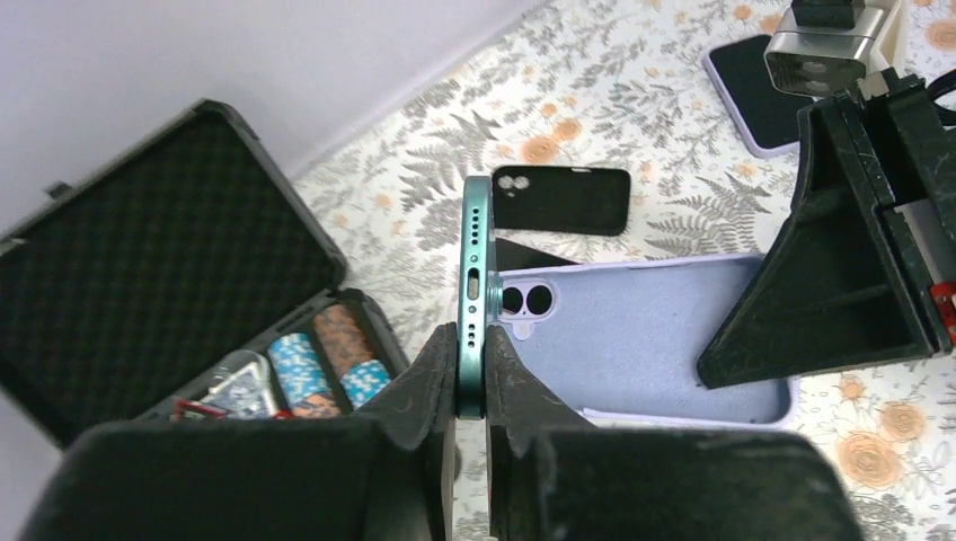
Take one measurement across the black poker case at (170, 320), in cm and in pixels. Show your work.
True span ≈ 33.6 cm
Edges: (28, 412), (319, 225)
Apparent span = √((319 − 28)² + (412 − 225)²) = 346 px
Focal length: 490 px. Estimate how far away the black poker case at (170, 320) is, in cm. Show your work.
Depth = focal length × true span ÷ apparent span = 490 × 33.6 ÷ 346 = 47.6 cm
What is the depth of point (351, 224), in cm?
57.9
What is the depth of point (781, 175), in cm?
47.8
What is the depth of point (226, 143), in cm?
45.8
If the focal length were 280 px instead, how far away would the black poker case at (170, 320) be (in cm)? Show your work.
Depth = focal length × true span ÷ apparent span = 280 × 33.6 ÷ 346 = 27.2 cm
